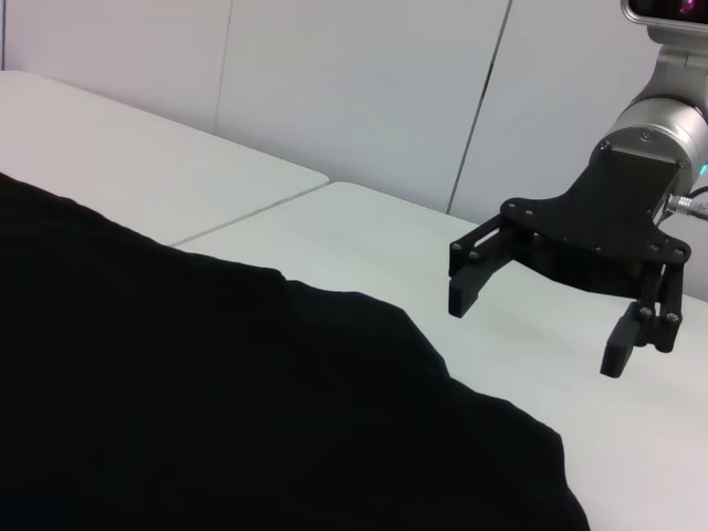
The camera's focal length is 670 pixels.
Q1. From where the camera is, is the point at (585, 65) the more distant one compared to the point at (491, 308)?
A1. Yes.

Q2. I want to know how far the point at (366, 513) is from the camera.
A2. The point at (366, 513) lies at roughly 35.8 centimetres from the camera.

Q3. Depth of the point at (241, 423) from the viewer?
A3. The scene depth at the point at (241, 423) is 40.6 centimetres.

Q4. Along the viewing direction, how far away is the point at (558, 274)?
A4. The scene depth at the point at (558, 274) is 39.3 centimetres.

